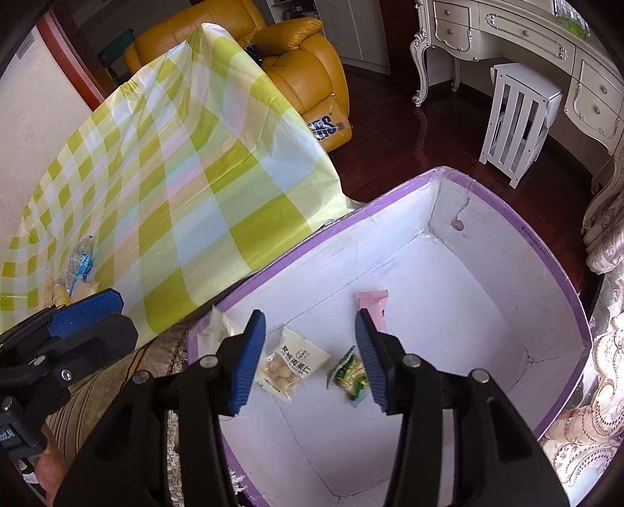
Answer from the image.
Prompt: In this picture, how far from the camera is the spot at <186, 305>?
Response: Roughly 17.8 cm.

Prompt: Does the spot at <185, 288> sit beyond the 30 cm mark from the camera?
Response: no

Prompt: If I'm looking through this camera, how far away is the spot at <117, 275>?
Response: Estimated at 22.0 cm.

Prompt: Find how much deeper the spot at <373, 185> is than the spot at <196, 206> in this image.
Response: By about 70.7 cm.

Prompt: Estimate, in the real 3D scene, the distance from the spot at <373, 185> to the spot at <199, 151>.
Response: Roughly 78.4 cm.

Prompt: 10 cm — is the spot at <242, 270> closer than that to the camera?
Response: no

Prompt: How far is the spot at <199, 151> from where the picture was taken?
Response: Estimated at 27.2 cm.

